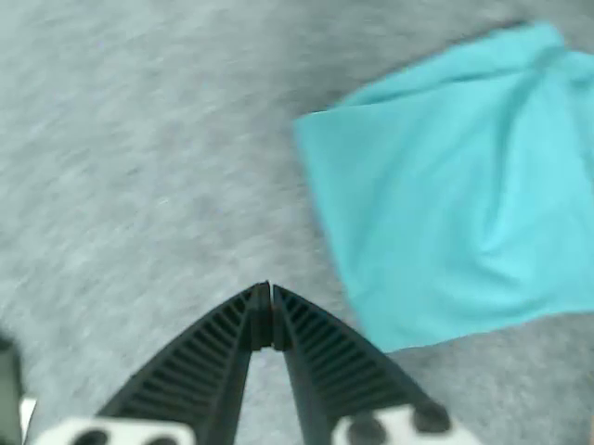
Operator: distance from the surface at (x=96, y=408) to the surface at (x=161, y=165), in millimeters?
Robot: 172 millimeters
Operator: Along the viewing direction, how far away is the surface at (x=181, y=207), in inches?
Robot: 11.0 inches
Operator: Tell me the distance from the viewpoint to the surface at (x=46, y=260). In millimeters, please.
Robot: 287 millimeters
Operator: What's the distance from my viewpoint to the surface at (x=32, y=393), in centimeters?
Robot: 28.9 centimeters
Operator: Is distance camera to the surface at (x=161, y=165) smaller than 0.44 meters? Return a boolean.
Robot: True
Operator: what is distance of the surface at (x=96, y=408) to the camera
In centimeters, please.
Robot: 28.7 centimeters
